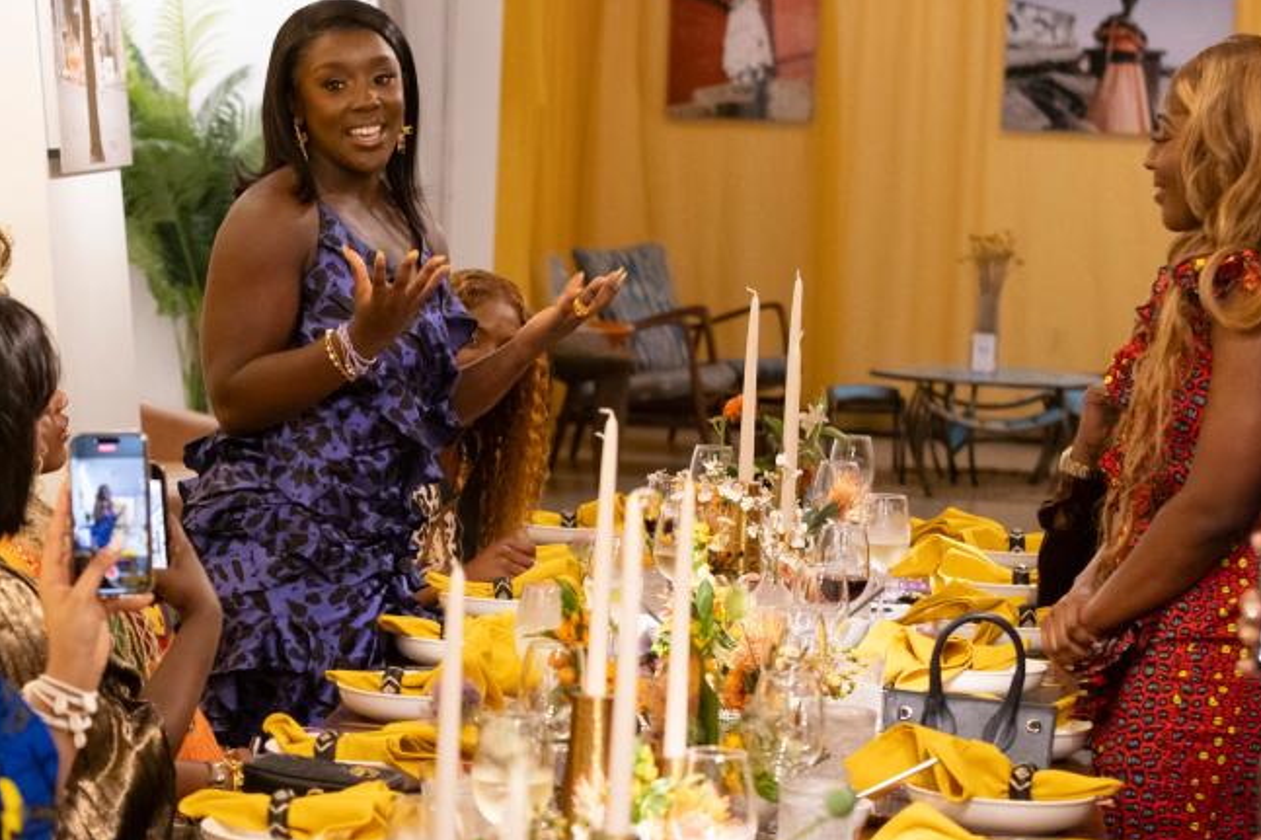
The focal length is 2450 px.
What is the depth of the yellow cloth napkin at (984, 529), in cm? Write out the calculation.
Opposite edges: (911, 524), (1040, 536)
Real size ~ 26.3 cm
Apparent size = sqrt((1040 - 911)**2 + (536 - 524)**2) = 130 px
Distance = focal length * real size / apparent size = 2450 * 26.3 / 130 = 495.7 cm
